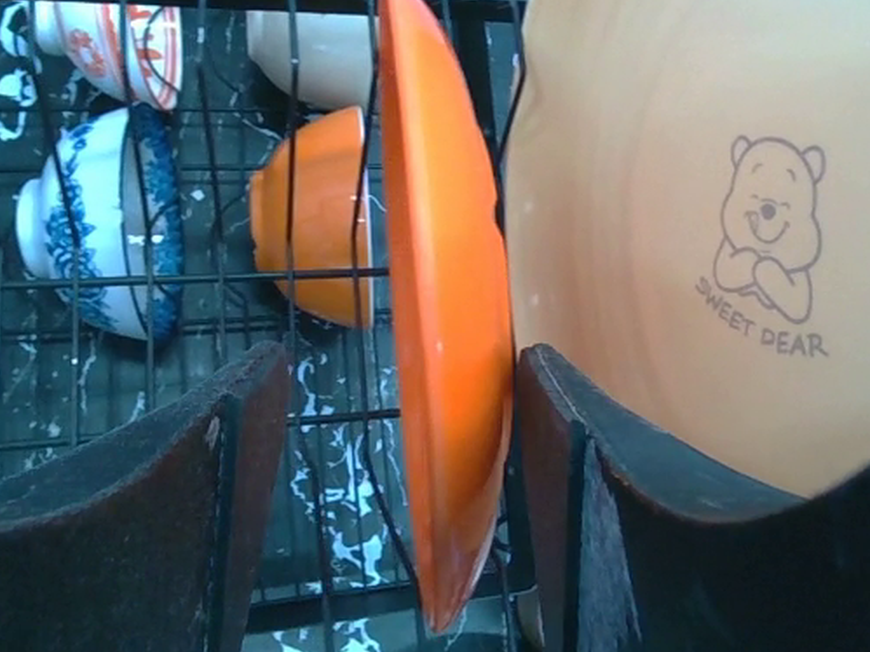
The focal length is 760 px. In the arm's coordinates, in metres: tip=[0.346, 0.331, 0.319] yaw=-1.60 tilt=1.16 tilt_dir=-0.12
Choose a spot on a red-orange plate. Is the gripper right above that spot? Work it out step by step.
Red-orange plate: pixel (445, 298)
Going straight down, the gripper lands at: (399, 360)
Gap right in the picture: about 0.004 m
Gap up in the picture: about 0.006 m
Picture right, in the arm's axes = (cos(yaw), sin(yaw)) = (cos(-1.60), sin(-1.60)) = (-0.029, -1.000)
Picture up, in the arm's axes = (-sin(yaw), cos(yaw)) = (1.000, -0.029)
Move = gap right * picture right + gap up * picture up = 0.004 * (-0.029, -1.000) + 0.006 * (1.000, -0.029) = (0.006, -0.004) m
Goal = tip + move = (0.346, 0.331) + (0.006, -0.004) = (0.352, 0.327) m
Distance to move = sqrt(0.006^2 + (-0.004)^2) = 0.007 m
Lined up (within 0.02 m)? 0.007 < 0.02, so yes
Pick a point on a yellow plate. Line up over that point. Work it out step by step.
Yellow plate: pixel (832, 159)
Going straight down, the gripper lands at: (399, 360)
Gap right in the picture: about 0.076 m
Gap up in the picture: about 0.033 m
Picture right, in the arm's axes = (cos(yaw), sin(yaw)) = (cos(-1.60), sin(-1.60)) = (-0.029, -1.000)
Picture up, in the arm's axes = (-sin(yaw), cos(yaw)) = (1.000, -0.029)
Move = gap right * picture right + gap up * picture up = 0.076 * (-0.029, -1.000) + 0.033 * (1.000, -0.029) = (0.031, -0.077) m
Goal = tip + move = (0.346, 0.331) + (0.031, -0.077) = (0.377, 0.254) m
Distance to move = sqrt(0.031^2 + (-0.077)^2) = 0.083 m
Already lined up (within 0.02 m)? 0.083 >= 0.02, so no
